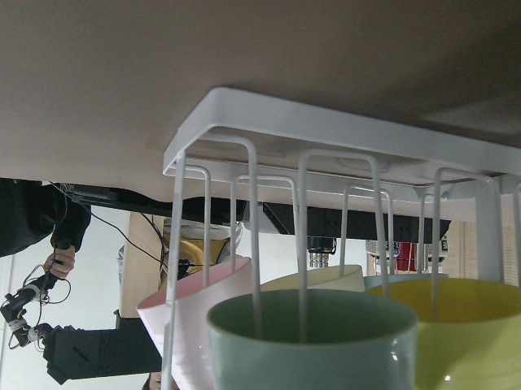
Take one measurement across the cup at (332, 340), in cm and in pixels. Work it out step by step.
Actual size: about 7.0 cm
Opposite edges: (210, 340), (415, 340)
Size in pixels = 415 - 210 = 205 px
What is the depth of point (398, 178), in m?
0.32
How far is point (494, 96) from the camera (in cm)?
14.0
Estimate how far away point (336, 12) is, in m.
0.10
